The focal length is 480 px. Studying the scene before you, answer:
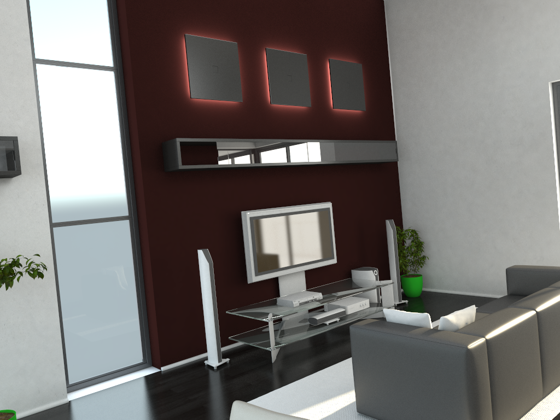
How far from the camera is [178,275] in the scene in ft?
16.5

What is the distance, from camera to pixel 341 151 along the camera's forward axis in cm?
628

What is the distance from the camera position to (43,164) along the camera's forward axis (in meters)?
4.41

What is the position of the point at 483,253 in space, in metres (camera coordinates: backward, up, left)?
(-6.64, -0.59, -2.79)

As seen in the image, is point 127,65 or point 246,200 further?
point 246,200

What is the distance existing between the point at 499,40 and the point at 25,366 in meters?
6.43

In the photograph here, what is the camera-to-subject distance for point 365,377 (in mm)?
3361

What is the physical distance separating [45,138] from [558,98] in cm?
573

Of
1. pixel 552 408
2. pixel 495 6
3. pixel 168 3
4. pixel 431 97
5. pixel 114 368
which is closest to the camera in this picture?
pixel 552 408

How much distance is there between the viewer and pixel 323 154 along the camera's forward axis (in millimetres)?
6053

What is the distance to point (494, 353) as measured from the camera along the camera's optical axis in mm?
2981

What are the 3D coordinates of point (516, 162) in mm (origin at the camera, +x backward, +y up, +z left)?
(-6204, 612, -3026)

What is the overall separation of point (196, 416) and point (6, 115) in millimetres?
2902

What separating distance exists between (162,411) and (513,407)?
8.46 ft

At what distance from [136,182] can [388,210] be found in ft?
13.0

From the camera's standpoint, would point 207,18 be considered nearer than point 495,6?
Yes

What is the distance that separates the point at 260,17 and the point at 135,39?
1.71 metres

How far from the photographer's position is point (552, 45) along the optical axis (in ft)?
18.9

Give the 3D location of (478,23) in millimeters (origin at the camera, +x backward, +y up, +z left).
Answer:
(-6414, 2470, -2629)

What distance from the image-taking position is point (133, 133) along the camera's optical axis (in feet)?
15.9

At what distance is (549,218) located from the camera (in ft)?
19.6

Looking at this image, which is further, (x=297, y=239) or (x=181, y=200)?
(x=297, y=239)

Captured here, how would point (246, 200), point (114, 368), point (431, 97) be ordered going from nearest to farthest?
point (114, 368) < point (246, 200) < point (431, 97)
